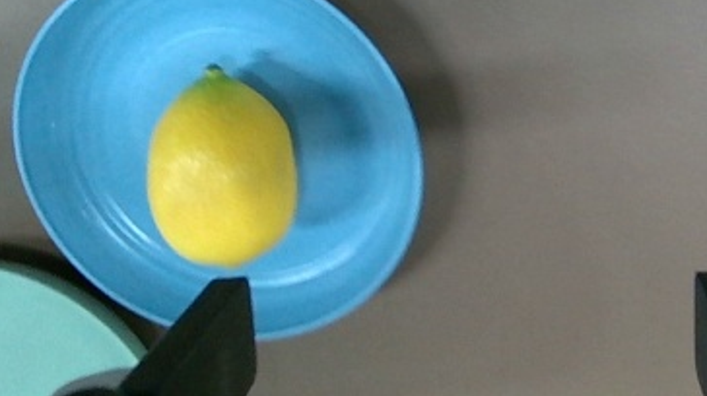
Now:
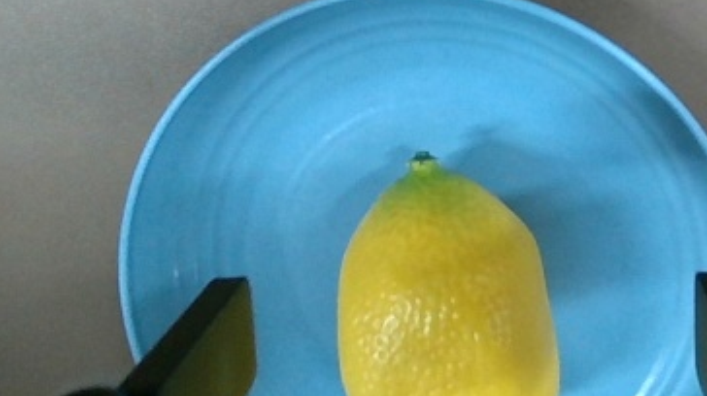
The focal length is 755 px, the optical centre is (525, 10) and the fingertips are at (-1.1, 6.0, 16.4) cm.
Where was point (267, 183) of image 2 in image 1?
[120, 73]
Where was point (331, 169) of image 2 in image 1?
[165, 68]
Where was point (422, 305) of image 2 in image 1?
[193, 157]
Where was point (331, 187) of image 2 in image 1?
[163, 79]
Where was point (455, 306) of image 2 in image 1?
[213, 158]
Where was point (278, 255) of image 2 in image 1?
[126, 121]
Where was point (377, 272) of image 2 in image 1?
[170, 135]
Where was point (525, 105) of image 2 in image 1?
[291, 38]
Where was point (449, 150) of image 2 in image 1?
[241, 63]
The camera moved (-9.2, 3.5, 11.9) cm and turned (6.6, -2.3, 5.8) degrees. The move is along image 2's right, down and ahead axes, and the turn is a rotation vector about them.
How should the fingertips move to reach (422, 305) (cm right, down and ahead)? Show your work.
Same point in image 1: (193, 157)
Lens distortion: small
Without the rotation = (193, 157) rotated by (-6.6, 2.3, -5.8) degrees = (240, 279)
Disparity in x = 240 − 422 = -182 px
Pixels from centre = 240 − 525 = -285 px
Depth = (focal length × move right − pixels from centre × move ahead) ÷ disparity = (755 × (-9.2) − (-285) × 11.9) ÷ (-182) = (-6946 − (-3391.5)) ÷ (-182) = -3554.5 ÷ (-182) = 19.5 cm
Right of the camera = (x − centre x) × depth ÷ focal length = (422 − 525) × 19.5 ÷ 755 = -2.7 cm
Down from the camera = (y − centre y) × depth ÷ focal length = (305 − 10) × 19.5 ÷ 755 = 7.6 cm
From the fingertips = (right, down, depth) − fingertips = (-2.7, 7.6, 19.5) − (-1.1, 6.0, 16.4) = (-1.6, 1.6, 3.1) cm
If I closed now, would that point be between the fingertips? no
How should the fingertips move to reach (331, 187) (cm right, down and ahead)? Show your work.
Same point in image 1: (163, 79)
Lens distortion: small
Without the rotation = (163, 79) rotated by (-6.6, 2.3, -5.8) degrees = (206, 201)
Disparity in x = 206 − 331 = -125 px
Pixels from centre = 206 − 525 = -319 px
Depth = (focal length × move right − pixels from centre × move ahead) ÷ disparity = (755 × (-9.2) − (-319) × 11.9) ÷ (-125) = (-6946 − (-3796.1)) ÷ (-125) = -3149.9 ÷ (-125) = 25.2 cm
Right of the camera = (x − centre x) × depth ÷ focal length = (331 − 525) × 25.2 ÷ 755 = -6.5 cm
Down from the camera = (y − centre y) × depth ÷ focal length = (187 − 10) × 25.2 ÷ 755 = 5.9 cm
From the fingertips = (right, down, depth) − fingertips = (-6.5, 5.9, 25.2) − (-1.1, 6.0, 16.4) = (-5.4, -0.1, 8.8) cm
If I closed now, would that point be between the fingertips? no
